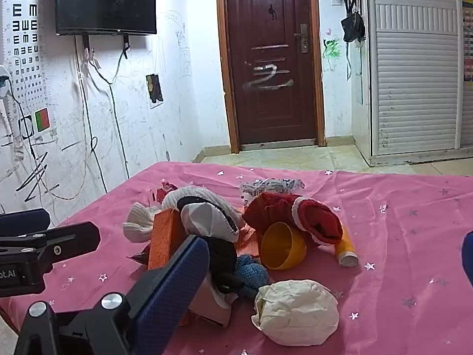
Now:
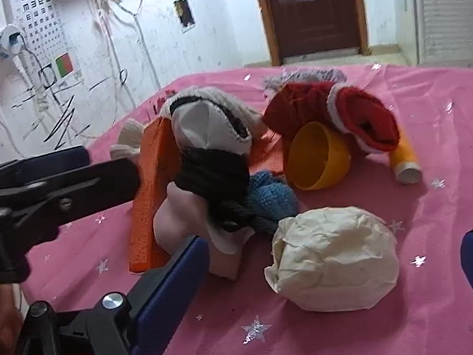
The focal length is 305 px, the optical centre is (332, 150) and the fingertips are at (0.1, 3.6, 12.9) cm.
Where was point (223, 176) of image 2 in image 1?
[220, 256]
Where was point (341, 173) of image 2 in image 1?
[299, 258]
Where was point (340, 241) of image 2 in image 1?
[301, 299]
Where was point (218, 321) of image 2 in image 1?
[216, 353]
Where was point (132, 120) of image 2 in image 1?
[139, 204]
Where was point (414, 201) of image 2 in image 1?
[351, 278]
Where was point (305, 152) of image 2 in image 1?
[274, 242]
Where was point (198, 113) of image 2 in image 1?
[203, 211]
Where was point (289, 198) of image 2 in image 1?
[264, 274]
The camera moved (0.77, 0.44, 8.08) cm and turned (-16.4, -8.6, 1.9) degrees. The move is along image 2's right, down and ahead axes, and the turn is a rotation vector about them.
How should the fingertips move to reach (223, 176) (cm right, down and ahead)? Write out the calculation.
Same point in image 1: (220, 256)
Lens distortion: too large to triangulate
Depth ≈ 14.0 cm
Right of the camera ≈ -5.3 cm
Down from the camera ≈ 1.2 cm
From the fingertips = (right, down, depth) - fingertips = (-5.3, 1.2, 14.0) - (0.1, 3.6, 12.9) = (-5.4, -2.4, 1.1) cm
Between the fingers? no
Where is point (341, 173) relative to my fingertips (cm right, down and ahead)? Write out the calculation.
Same point in image 1: (299, 258)
Lens distortion: small
Without the rotation = (299, 258) rotated by (16.4, 8.6, -1.9) degrees = (348, 166)
Disparity in x = 348 - 341 = 7 px, too small to triangulate
Depth ≈ 19.0 cm
Right of the camera = (x - centre x) × depth / focal length = (341 - 332) × 19.0 / 305 = 0.6 cm
Down from the camera = (y - centre y) × depth / focal length = (173 - 150) × 19.0 / 305 = 1.4 cm
From the fingertips = (right, down, depth) - fingertips = (0.6, 1.4, 19.0) - (0.1, 3.6, 12.9) = (0.5, -2.2, 6.1) cm
Between the fingers? no
